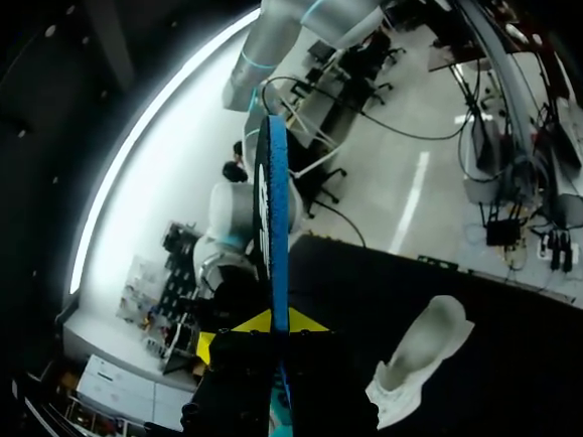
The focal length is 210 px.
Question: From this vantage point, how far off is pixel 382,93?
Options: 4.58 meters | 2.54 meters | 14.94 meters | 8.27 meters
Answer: 2.54 meters

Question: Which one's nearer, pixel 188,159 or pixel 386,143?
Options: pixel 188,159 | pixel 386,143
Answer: pixel 386,143

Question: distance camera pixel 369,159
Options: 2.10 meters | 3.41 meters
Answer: 2.10 meters

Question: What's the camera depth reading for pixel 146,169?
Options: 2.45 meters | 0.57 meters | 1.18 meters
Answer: 2.45 meters

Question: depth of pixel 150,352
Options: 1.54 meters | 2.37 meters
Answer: 2.37 meters

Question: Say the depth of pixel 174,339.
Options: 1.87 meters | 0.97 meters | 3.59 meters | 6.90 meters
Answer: 1.87 meters

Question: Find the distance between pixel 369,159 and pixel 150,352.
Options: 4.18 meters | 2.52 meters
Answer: 4.18 meters

